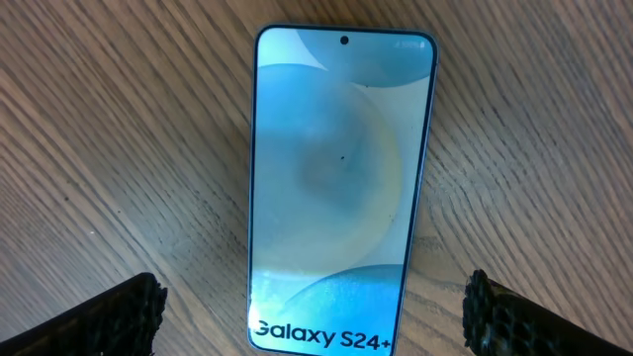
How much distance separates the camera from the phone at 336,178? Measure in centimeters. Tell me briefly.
The phone at 336,178 has a depth from the camera of 14.3 cm.
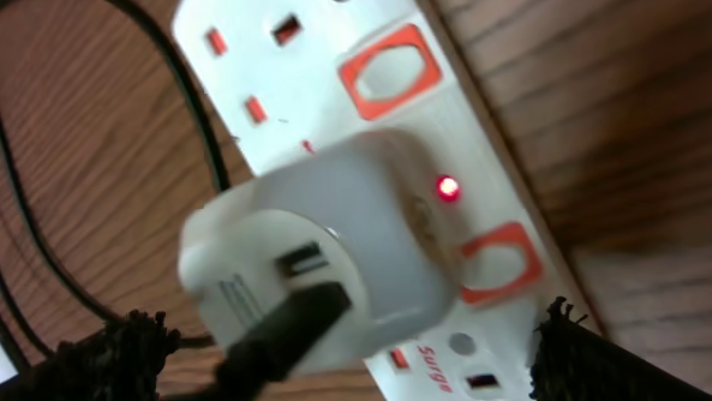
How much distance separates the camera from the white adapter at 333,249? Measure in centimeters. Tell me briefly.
The white adapter at 333,249 has a depth from the camera of 7.3 cm.
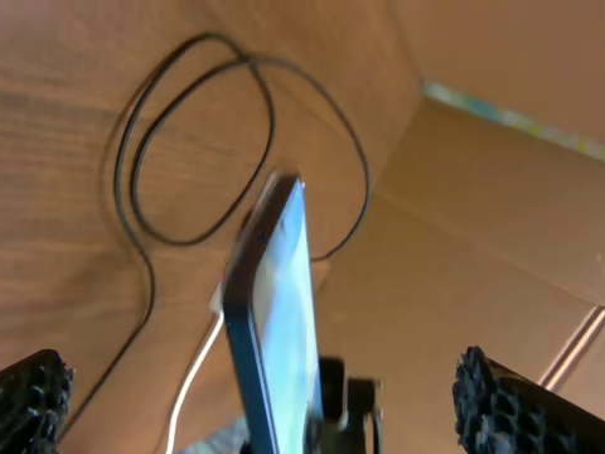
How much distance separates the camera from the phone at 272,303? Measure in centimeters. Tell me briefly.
The phone at 272,303 has a depth from the camera of 10.6 cm.
